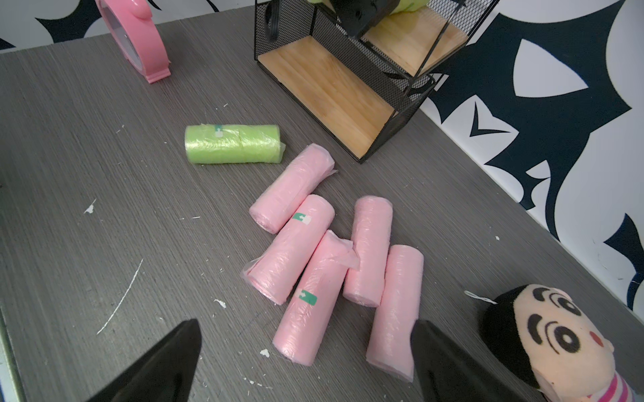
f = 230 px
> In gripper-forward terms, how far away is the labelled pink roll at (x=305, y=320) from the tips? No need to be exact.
101 mm
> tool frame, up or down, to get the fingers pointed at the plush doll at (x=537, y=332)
down
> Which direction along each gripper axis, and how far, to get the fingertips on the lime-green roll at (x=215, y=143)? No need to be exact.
135 mm left, 16 mm up, 255 mm forward
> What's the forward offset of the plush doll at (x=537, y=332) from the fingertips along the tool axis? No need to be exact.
103 mm
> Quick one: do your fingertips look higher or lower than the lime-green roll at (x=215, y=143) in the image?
lower
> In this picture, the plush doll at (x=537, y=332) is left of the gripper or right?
right
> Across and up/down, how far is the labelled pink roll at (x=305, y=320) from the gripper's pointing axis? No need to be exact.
6 mm left, 126 mm down
